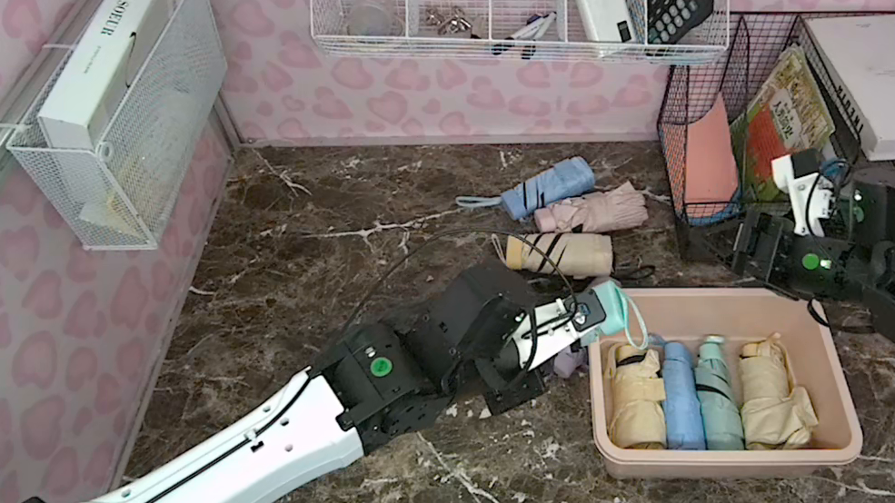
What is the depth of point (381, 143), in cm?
124.1
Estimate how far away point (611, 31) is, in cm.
94.6
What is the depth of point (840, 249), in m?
0.63
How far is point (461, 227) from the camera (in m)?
1.11
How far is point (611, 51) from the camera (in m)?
0.93
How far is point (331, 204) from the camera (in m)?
1.15
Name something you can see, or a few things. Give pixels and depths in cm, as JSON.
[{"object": "pink folder", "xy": [714, 166], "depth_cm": 114.3}]
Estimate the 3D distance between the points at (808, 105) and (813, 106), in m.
0.01
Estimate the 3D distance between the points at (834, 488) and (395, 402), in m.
0.64
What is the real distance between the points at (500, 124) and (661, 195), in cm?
32.3
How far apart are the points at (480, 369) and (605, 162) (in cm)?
69.2
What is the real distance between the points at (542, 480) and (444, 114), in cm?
65.3
